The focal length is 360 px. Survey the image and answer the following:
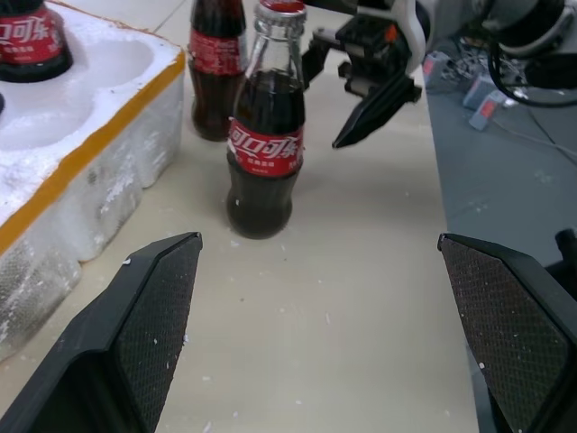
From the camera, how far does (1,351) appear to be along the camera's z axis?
198 millimetres

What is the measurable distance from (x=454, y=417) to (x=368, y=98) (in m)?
0.225

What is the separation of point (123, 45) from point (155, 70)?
0.196ft

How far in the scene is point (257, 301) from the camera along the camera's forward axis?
0.889 ft

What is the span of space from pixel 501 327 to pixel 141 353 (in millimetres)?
73

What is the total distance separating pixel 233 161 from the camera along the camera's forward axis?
0.250 metres

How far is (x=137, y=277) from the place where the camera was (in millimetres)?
70

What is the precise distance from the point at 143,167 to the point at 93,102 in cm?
6.9

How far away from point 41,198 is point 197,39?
0.615 feet

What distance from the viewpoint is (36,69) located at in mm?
262

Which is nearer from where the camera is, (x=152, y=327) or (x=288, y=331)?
(x=152, y=327)

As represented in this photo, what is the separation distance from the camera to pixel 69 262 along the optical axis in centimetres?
22.8

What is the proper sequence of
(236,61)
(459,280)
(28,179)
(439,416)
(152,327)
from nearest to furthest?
(152,327) → (459,280) → (28,179) → (439,416) → (236,61)

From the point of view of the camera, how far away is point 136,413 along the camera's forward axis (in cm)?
6.3

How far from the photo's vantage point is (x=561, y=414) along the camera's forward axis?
0.061m

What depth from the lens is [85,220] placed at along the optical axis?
227 millimetres

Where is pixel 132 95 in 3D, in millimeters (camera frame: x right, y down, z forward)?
(-102, -80, 230)

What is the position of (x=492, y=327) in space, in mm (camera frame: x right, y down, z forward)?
(45, 24, 78)

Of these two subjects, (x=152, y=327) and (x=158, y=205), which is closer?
(x=152, y=327)

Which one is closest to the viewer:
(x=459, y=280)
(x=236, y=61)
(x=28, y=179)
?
(x=459, y=280)

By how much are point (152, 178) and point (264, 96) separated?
13.9cm

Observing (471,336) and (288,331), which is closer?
(471,336)

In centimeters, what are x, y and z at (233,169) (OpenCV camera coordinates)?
(-4.0, -3.5, 25.6)
